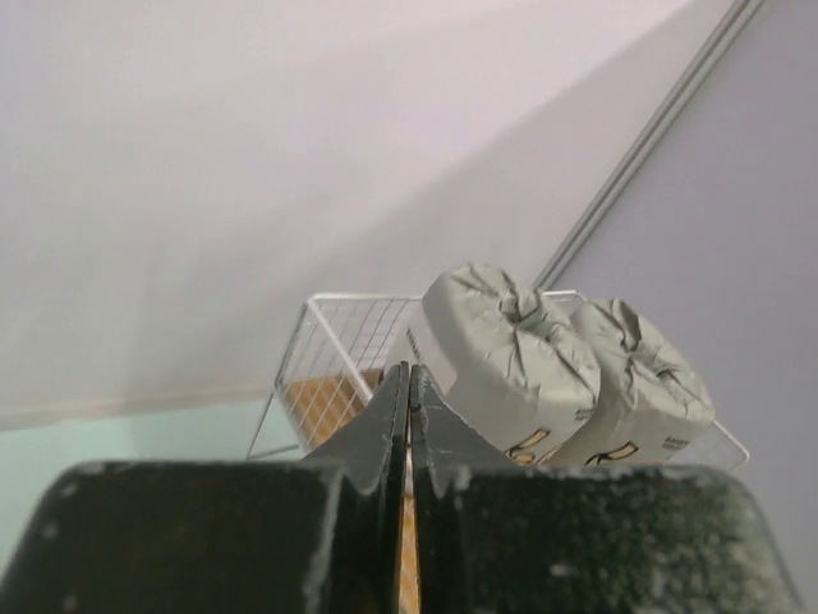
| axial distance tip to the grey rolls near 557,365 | 7 cm. |
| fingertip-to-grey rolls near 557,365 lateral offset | Right: 8 cm. |
